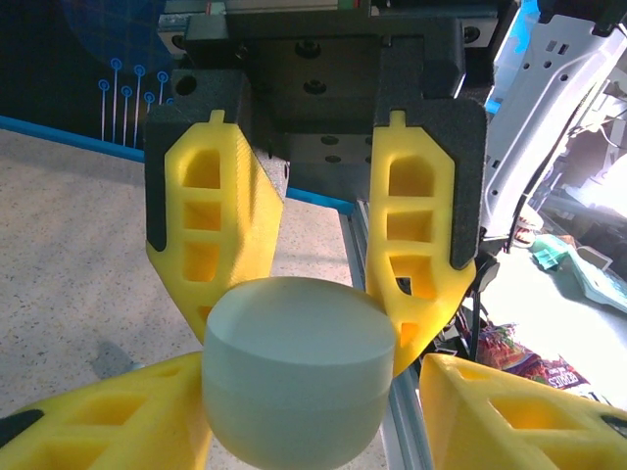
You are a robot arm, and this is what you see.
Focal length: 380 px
**Give an estimate of the distance between the surface at <425, 322> and the surface at <46, 290>. [centimeters]**
~38.7 cm

**how much behind the surface at <46, 290> is the surface at <36, 49>
[centimeters]**
~24.0 cm

**How far back from the lens is the pale-green charging case at <295, 392>? [centimeters]**
~6.4 cm

**What distance is the surface at <425, 322> from the camera at? [centimeters]**
~9.1 cm

**Which object, the surface at <127, 216> or the surface at <28, 82>, has more distance to the camera?**
the surface at <28, 82>

**How far is the surface at <77, 239> from where the picture was taken? [centimeters]**
~42.7 cm

**I want to know how far the surface at <403, 348> is from the camera. [centimeters]**
~9.3 cm

